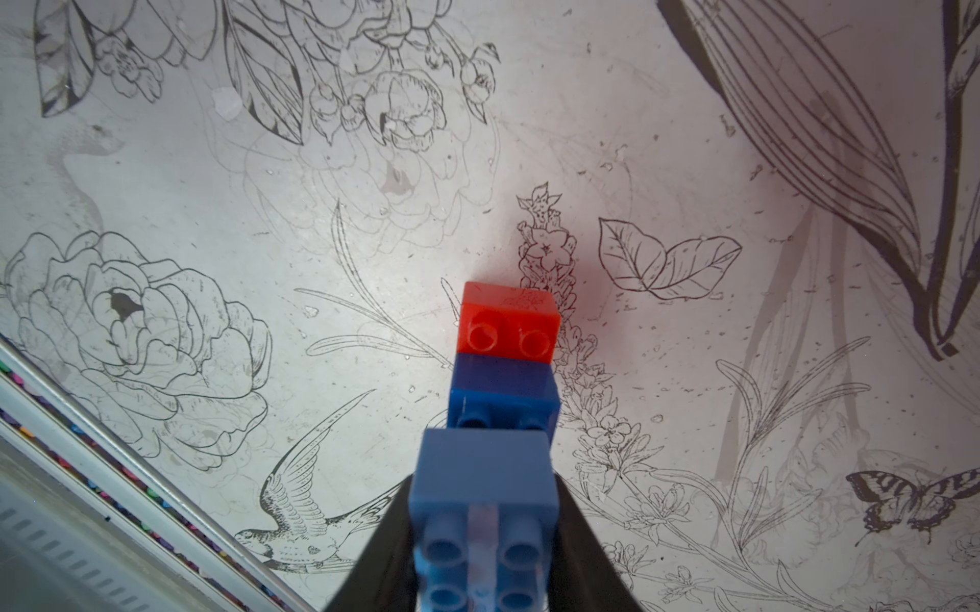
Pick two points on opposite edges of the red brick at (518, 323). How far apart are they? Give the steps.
Real span ≈ 3.1 cm
Edges: (460, 316), (558, 328)
Apparent span = √((558 − 460)² + (328 − 316)²) = 99 px
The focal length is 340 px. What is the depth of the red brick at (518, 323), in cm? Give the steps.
Distance from the camera = focal length × real span ÷ apparent span = 340 × 3.1 ÷ 99 = 10.6 cm
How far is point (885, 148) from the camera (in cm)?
14.0
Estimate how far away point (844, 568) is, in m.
0.237
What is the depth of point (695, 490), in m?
0.213
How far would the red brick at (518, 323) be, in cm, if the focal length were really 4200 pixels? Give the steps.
Distance from the camera = focal length × real span ÷ apparent span = 4200 × 3.1 ÷ 99 = 131.5 cm
